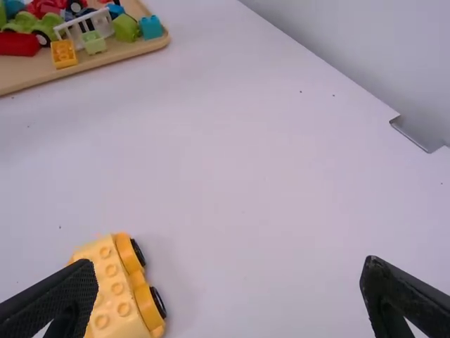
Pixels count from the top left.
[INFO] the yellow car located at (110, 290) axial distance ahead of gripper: 7.2 centimetres
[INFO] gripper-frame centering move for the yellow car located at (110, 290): left by 8.6 centimetres / down by 9.3 centimetres
